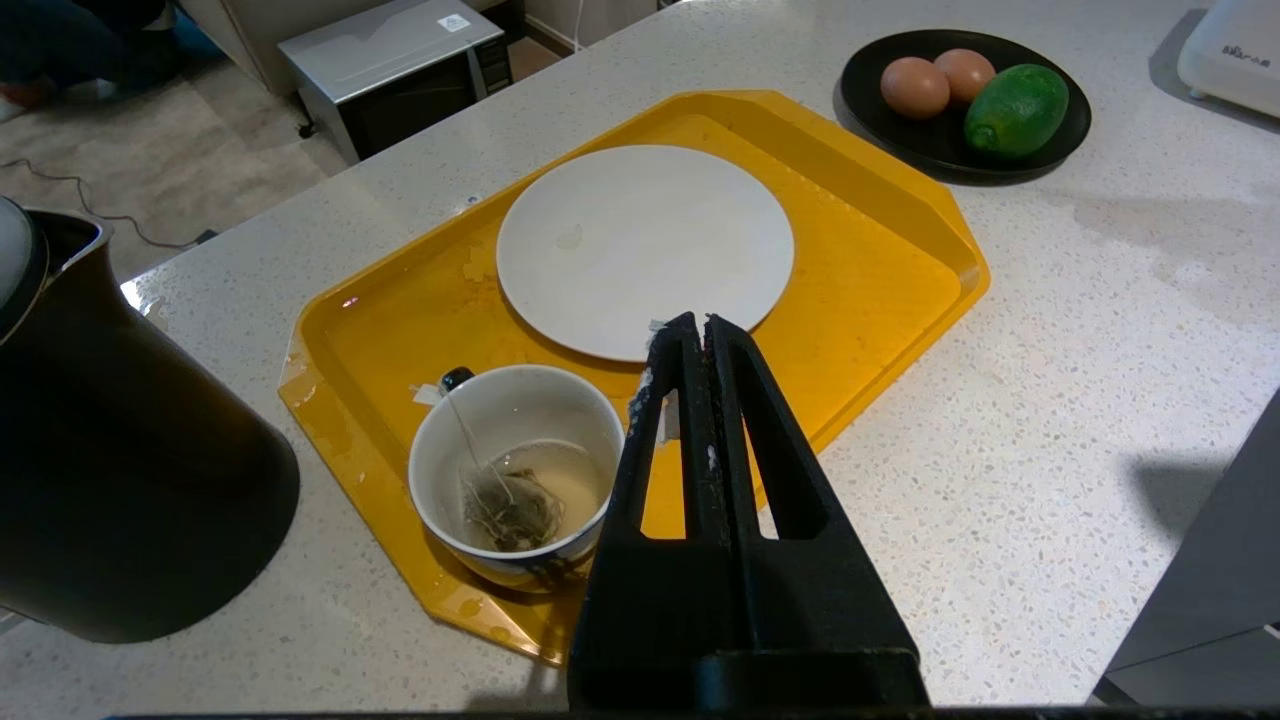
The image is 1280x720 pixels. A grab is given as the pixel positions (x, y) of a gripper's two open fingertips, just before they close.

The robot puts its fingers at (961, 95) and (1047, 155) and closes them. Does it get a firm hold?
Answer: Yes

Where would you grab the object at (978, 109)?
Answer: [[959, 98], [1068, 142]]

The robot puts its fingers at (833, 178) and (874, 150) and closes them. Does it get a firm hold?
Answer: Yes

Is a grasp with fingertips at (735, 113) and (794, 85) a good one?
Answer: No

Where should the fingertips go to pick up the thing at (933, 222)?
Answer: [[813, 181], [912, 160]]

